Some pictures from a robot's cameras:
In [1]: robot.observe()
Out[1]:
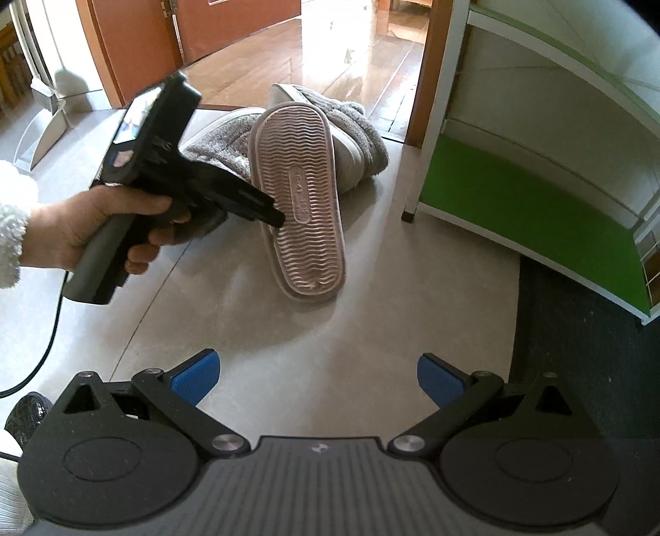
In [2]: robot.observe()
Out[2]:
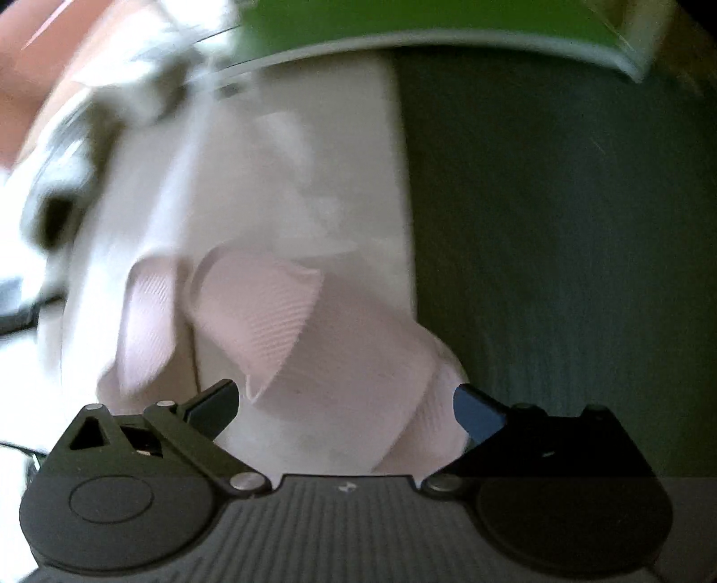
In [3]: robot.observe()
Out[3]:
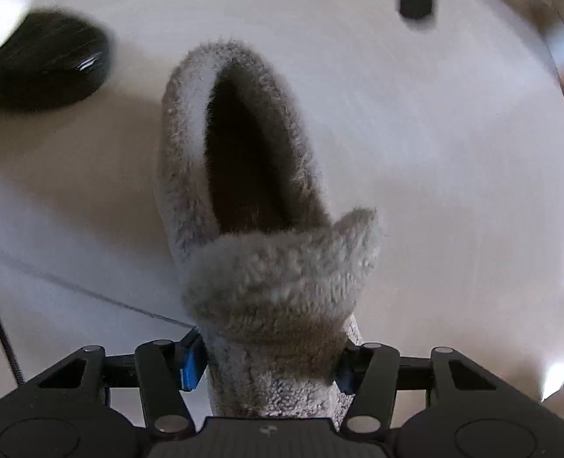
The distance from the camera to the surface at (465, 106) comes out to 241 mm.
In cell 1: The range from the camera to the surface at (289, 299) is 281 mm.
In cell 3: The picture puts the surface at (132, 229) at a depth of 163 mm.
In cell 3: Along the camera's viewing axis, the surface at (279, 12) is 215 mm out.
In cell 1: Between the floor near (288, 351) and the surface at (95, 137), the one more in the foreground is the floor near (288, 351).
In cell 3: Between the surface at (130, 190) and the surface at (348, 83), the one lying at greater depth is the surface at (348, 83).
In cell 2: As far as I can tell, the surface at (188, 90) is 316 mm from the camera.
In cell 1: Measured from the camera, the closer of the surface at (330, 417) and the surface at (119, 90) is the surface at (330, 417).
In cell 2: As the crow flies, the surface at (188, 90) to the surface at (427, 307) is 395 mm.
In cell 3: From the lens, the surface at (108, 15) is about 184 mm away.
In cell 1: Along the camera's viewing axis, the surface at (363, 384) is 237 mm out.
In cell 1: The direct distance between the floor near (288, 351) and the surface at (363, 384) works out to 71 mm.
